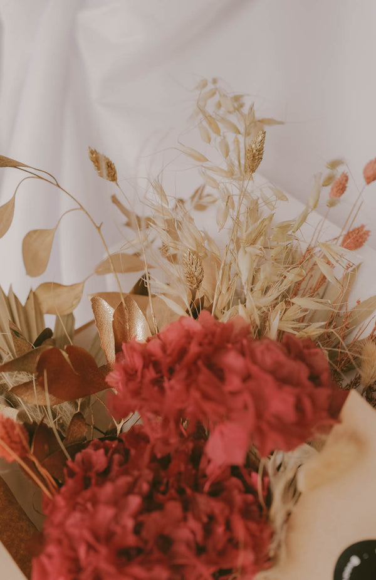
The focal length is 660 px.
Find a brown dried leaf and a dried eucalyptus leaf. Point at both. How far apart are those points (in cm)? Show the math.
Brown dried leaf: pixel (69, 373), depth ≈ 44.4 cm
Dried eucalyptus leaf: pixel (120, 264), depth ≈ 54.9 cm
Offset in the image plane ≈ 8.1 cm
Depth offset = 54.9 - 44.4 = 10.5 cm
Straight-line distance = sqrt(offset in the image plane^2 + depth offset^2) = sqrt(8.1^2 + 10.5^2) = 13.3 cm
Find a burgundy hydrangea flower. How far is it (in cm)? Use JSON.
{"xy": [224, 388], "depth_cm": 34.8}
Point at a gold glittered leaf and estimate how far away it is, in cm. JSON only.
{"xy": [104, 325], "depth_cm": 47.6}
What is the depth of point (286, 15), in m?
0.670
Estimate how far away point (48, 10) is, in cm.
69.6
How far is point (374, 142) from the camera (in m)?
0.657
